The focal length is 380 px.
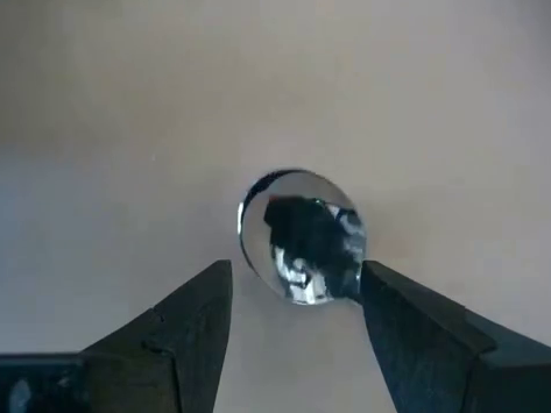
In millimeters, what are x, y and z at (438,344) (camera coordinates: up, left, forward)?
(-25, -29, 67)

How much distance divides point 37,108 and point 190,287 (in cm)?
11.4

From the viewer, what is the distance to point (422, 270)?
0.188 meters

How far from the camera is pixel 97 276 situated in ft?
0.520

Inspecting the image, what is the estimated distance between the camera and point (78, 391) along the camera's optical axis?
35 millimetres

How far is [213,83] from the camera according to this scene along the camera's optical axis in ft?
0.529

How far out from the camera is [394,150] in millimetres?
180

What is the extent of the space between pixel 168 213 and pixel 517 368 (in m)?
0.138

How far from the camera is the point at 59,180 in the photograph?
0.152m

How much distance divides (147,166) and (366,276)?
10.4 centimetres

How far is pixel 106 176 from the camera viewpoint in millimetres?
156

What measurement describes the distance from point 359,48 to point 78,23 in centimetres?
11.9

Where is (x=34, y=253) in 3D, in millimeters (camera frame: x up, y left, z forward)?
(-19, 101, 152)

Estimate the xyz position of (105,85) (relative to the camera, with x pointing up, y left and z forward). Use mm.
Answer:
(49, 70, 152)

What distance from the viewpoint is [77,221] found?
0.155m

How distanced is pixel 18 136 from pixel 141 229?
61 mm

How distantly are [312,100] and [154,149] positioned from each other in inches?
2.87

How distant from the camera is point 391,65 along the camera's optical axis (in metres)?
0.175
